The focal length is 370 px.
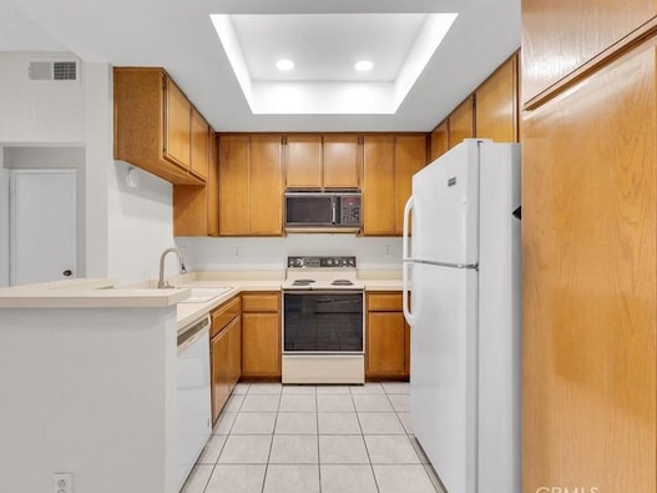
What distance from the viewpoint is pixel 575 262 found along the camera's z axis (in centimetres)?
124

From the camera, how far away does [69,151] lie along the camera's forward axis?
3777mm

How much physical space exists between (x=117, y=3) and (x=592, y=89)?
187cm

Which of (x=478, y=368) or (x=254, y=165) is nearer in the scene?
(x=478, y=368)

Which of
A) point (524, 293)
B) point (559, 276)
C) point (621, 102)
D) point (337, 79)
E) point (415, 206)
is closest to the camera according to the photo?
point (621, 102)

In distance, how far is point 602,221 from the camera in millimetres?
1125

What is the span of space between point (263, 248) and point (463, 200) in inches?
103

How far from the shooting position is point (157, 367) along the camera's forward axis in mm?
1435

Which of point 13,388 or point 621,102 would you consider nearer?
point 621,102

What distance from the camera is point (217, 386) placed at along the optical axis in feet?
8.22

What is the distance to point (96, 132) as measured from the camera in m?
2.17

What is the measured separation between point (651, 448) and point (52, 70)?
3.50m

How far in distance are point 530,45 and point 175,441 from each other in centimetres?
214

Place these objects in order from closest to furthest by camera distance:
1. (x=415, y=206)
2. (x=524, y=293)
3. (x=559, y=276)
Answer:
(x=559, y=276), (x=524, y=293), (x=415, y=206)

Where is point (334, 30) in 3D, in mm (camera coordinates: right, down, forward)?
(33, -1374, 2358)

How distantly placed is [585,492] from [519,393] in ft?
1.42

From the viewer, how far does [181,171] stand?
107 inches

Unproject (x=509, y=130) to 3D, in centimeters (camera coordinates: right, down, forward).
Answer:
(98, -63, 209)

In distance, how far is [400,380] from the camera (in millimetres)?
3489

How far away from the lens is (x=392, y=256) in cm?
400

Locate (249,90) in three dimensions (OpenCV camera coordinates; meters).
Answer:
(-0.64, -1.26, 2.96)

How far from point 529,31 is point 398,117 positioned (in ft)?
5.86
